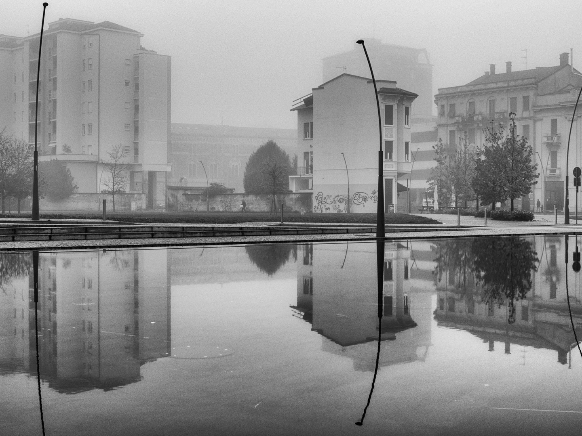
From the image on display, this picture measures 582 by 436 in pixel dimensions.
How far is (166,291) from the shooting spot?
10432mm

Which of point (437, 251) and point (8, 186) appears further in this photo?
point (8, 186)

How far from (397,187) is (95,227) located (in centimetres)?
4330

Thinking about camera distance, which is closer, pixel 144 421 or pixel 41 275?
pixel 144 421

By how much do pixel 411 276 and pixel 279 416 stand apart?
8.45 meters

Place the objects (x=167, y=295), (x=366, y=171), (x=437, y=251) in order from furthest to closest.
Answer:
(x=366, y=171)
(x=437, y=251)
(x=167, y=295)

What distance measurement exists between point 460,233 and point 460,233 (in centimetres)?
63

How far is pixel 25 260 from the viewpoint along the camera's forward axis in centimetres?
1516

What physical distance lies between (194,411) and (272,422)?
53 centimetres

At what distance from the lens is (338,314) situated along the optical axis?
832 cm

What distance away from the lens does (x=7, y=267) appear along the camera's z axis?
13.8 metres

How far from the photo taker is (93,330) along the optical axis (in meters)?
7.21

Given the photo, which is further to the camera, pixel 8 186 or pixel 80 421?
pixel 8 186

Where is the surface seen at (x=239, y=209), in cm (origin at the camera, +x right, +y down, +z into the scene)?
(-520, -88, 7088)

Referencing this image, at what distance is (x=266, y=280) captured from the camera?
12.0 metres

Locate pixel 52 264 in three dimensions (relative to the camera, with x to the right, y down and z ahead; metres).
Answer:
(-4.89, 0.96, 14.26)

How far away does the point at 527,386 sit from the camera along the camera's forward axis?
16.7 ft

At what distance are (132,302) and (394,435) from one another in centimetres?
583

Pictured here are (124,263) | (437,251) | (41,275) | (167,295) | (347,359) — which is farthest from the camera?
(437,251)

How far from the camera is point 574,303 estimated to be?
939 cm

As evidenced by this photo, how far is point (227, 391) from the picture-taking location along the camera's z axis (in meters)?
4.93

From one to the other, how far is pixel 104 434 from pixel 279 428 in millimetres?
1021

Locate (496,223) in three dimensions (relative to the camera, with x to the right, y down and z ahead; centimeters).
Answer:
(1315, 38, 4491)
